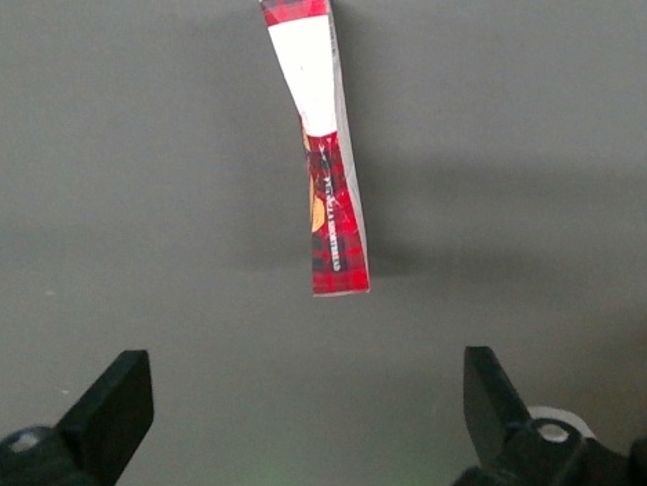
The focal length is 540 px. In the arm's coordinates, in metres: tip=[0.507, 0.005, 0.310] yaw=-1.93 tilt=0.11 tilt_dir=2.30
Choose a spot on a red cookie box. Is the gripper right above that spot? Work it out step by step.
Red cookie box: pixel (322, 147)
Going straight down, the gripper lands at: (338, 179)
Offset right in the picture ~ -0.011 m
Offset up in the picture ~ 0.023 m
Picture right, in the arm's axes = (cos(yaw), sin(yaw)) = (cos(-1.93), sin(-1.93)) = (-0.352, -0.936)
Picture up, in the arm's axes = (-sin(yaw), cos(yaw)) = (0.936, -0.352)
Move = offset right * picture right + offset up * picture up = -0.011 * (-0.352, -0.936) + 0.023 * (0.936, -0.352) = (0.025, 0.002) m
Goal = tip + move = (0.507, 0.005) + (0.025, 0.002) = (0.532, 0.007) m
Length of the move = sqrt(0.025**2 + 0.002**2) = 0.025 m
Lined up (within 0.02 m)? 0.025 >= 0.02, so no
